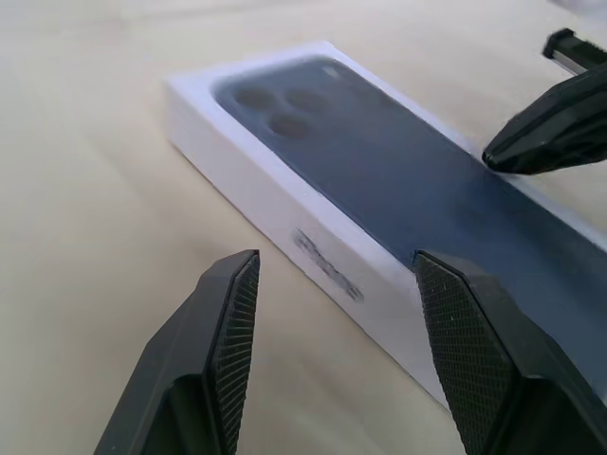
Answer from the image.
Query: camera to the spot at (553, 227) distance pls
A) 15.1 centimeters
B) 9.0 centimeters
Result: A) 15.1 centimeters
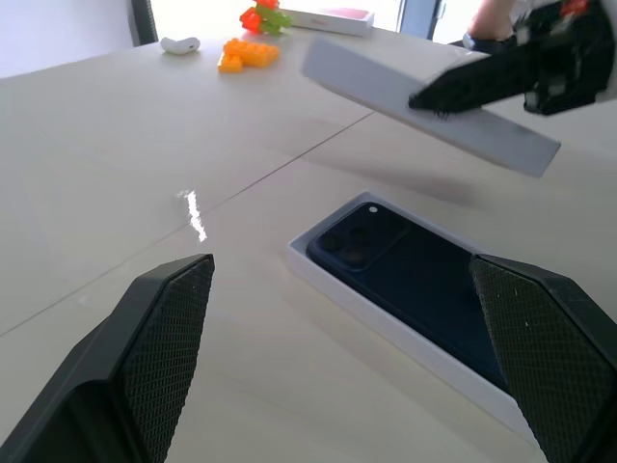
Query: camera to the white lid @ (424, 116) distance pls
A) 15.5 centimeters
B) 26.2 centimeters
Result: B) 26.2 centimeters
